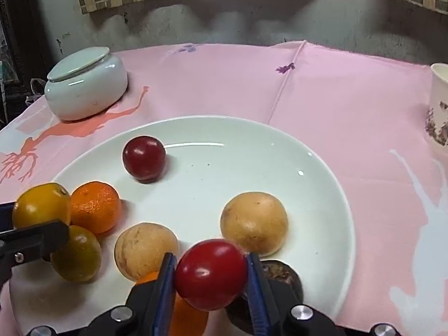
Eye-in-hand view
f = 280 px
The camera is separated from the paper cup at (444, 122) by 20.8 centimeters.
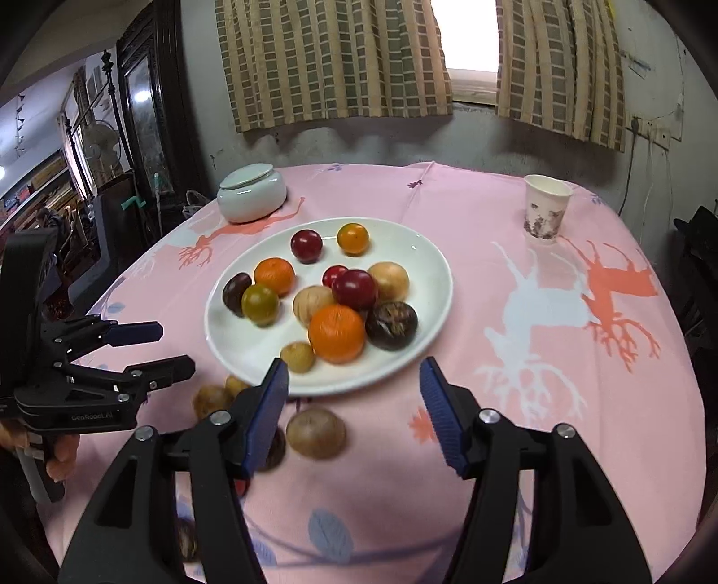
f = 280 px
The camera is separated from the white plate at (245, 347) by 25.0 centimeters.
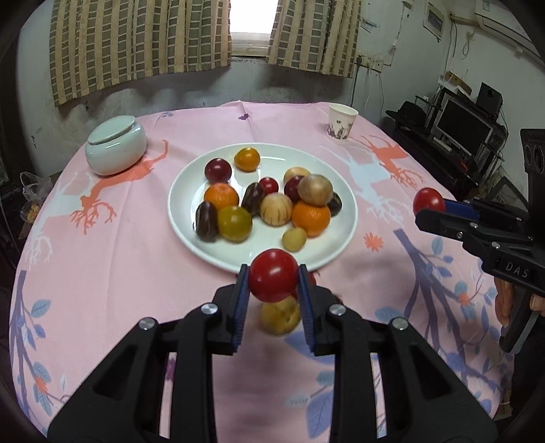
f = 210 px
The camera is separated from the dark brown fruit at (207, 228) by 21.3 centimeters.
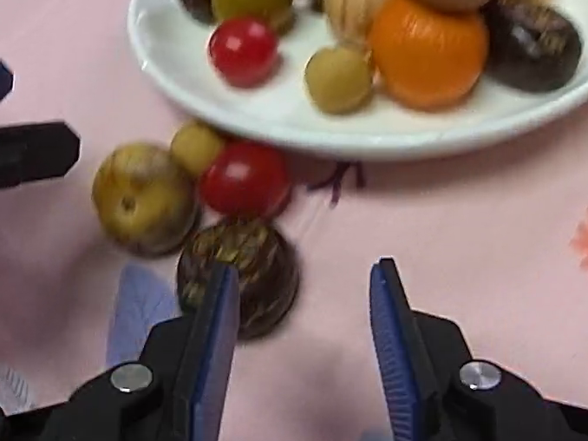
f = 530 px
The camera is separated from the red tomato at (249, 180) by 18.4 centimeters.
